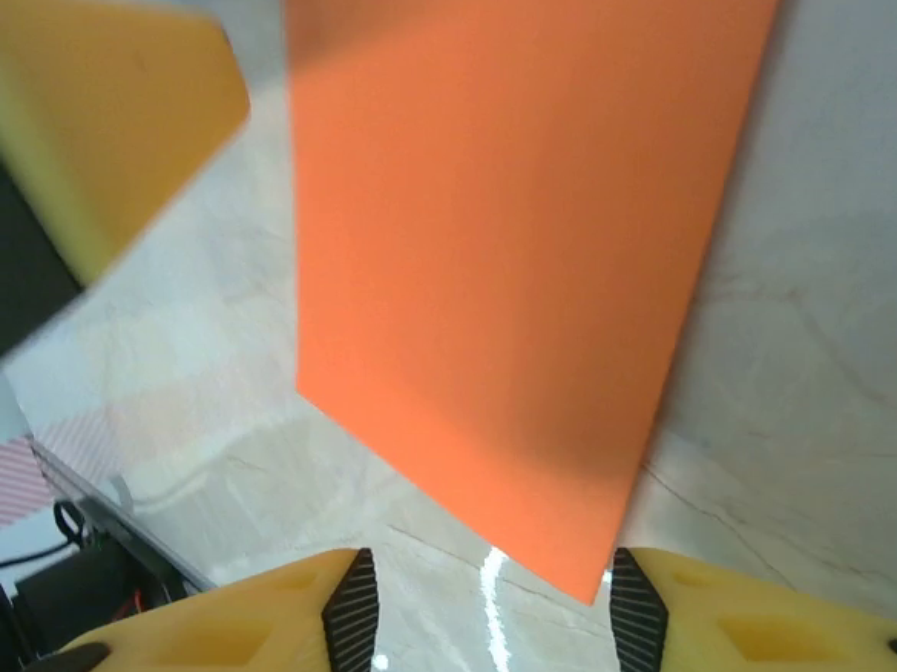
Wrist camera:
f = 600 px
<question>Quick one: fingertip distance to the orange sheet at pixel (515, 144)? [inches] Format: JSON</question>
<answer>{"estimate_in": 2.7}</answer>
